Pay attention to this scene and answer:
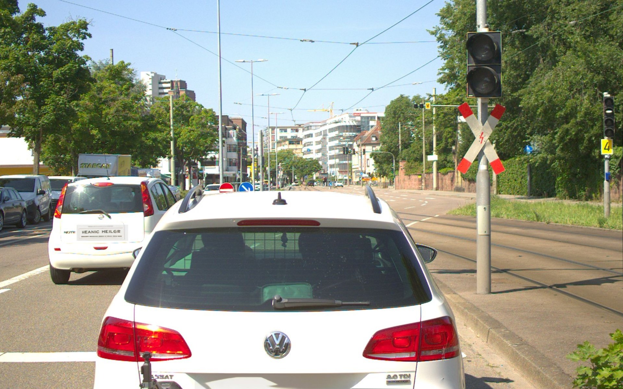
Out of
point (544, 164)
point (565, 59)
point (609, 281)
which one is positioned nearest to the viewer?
point (609, 281)

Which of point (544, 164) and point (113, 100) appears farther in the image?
point (113, 100)

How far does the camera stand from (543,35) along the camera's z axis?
56.6 m

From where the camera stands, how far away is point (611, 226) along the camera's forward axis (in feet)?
91.2

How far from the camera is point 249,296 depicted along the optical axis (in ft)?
14.4

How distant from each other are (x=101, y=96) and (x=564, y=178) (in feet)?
86.8

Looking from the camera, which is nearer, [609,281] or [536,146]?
[609,281]

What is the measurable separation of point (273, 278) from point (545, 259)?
14.4 m

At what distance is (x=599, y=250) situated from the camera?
20.4 meters

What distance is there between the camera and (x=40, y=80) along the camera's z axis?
54.3 metres

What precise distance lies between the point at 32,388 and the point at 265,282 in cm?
411

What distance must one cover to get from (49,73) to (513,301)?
45.4 m

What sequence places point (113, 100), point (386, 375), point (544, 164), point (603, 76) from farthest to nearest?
point (113, 100), point (544, 164), point (603, 76), point (386, 375)

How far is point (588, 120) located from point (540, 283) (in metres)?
38.4

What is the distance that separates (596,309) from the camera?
11.4 meters

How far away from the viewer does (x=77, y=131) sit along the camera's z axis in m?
62.4

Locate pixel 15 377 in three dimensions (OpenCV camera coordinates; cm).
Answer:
(-224, 142, 848)

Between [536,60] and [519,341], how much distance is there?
5290cm

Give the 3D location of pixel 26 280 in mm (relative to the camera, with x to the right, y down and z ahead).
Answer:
(-4249, 1336, 16668)

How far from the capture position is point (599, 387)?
6.93m

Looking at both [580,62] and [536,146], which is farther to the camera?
[536,146]

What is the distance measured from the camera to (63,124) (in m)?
54.2

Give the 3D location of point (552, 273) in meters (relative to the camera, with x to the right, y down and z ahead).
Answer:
(3.42, 1.16, 15.64)
